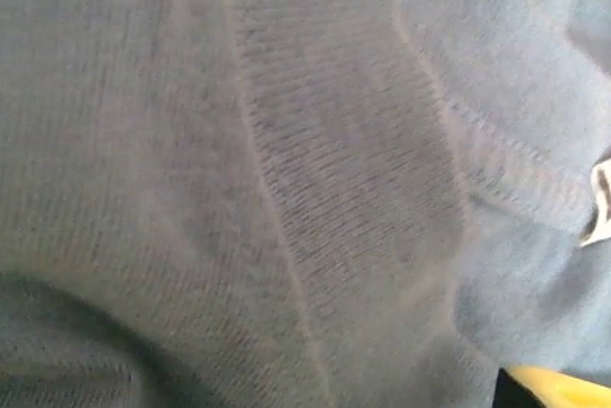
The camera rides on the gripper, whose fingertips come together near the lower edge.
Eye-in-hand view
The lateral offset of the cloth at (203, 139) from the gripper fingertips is 11 mm to the left.
